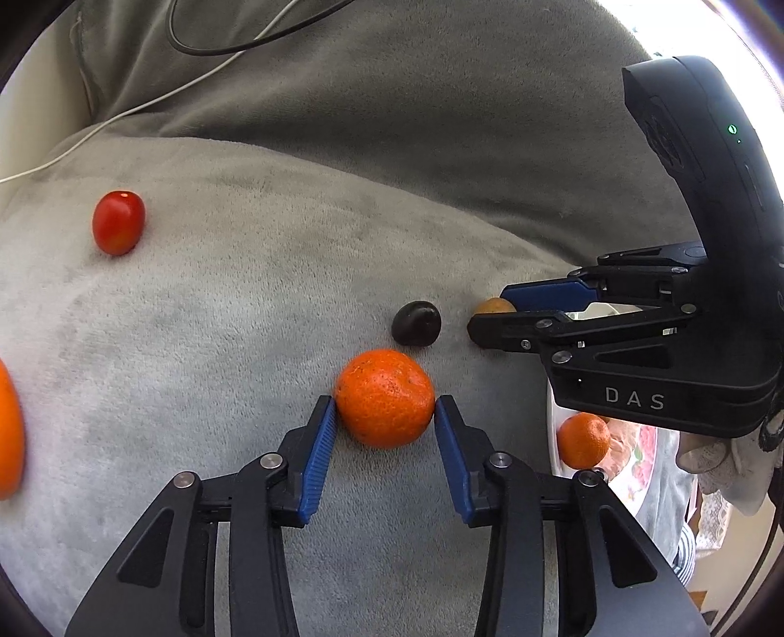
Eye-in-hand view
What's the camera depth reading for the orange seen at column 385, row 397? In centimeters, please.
That's 10.4 cm.
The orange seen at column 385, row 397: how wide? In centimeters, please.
Around 3.7 cm across.
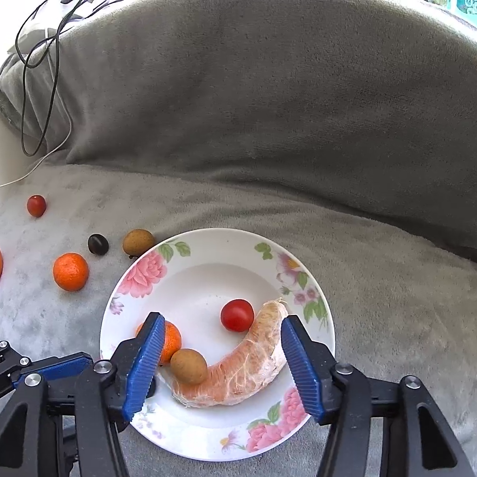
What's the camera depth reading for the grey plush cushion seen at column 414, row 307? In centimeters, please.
That's 16.8 cm.
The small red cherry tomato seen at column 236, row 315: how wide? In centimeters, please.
Around 2.5 cm across.
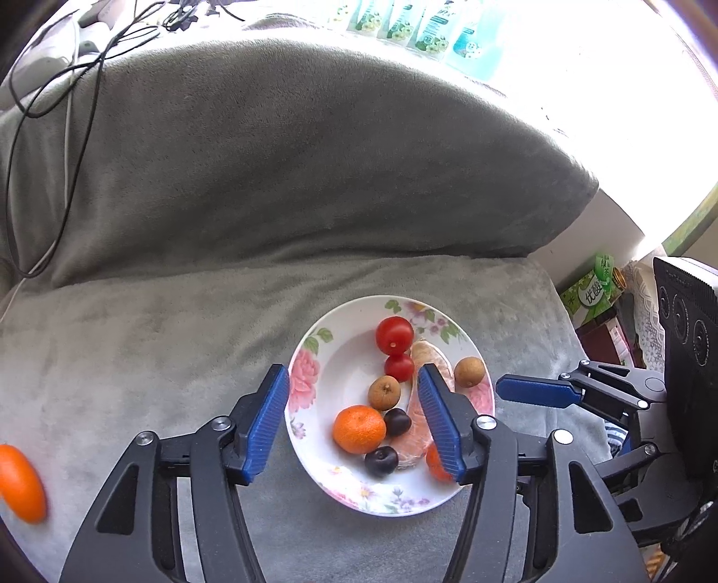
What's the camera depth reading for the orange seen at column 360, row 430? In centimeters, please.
That's 17.0 cm.
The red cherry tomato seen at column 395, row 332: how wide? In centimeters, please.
Around 3.0 cm across.
